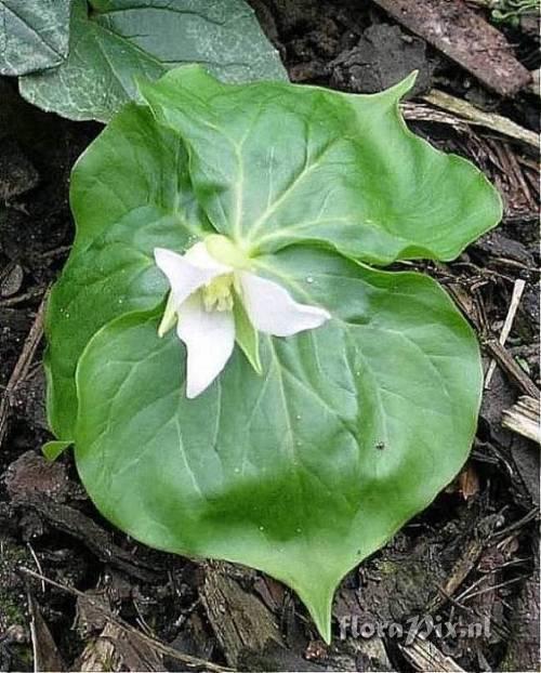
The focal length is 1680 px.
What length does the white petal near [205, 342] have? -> 2.6 centimeters.
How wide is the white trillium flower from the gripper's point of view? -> Looks like 4.1 centimeters.
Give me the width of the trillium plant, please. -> 12.0 centimeters or so.
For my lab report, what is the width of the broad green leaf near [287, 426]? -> Roughly 11.6 centimeters.
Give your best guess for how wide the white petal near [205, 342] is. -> 1.5 centimeters or so.
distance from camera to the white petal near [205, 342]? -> Looks like 44.8 centimeters.
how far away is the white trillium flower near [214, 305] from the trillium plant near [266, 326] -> Around 1.8 centimeters.
